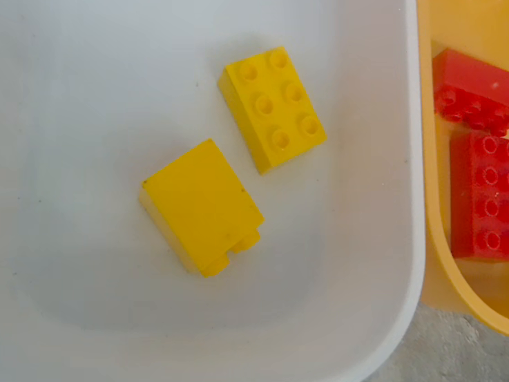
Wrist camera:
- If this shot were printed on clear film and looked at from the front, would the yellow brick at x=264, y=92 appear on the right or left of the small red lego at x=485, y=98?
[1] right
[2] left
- [2] left
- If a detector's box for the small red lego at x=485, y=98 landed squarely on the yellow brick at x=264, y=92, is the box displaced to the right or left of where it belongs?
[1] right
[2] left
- [2] left
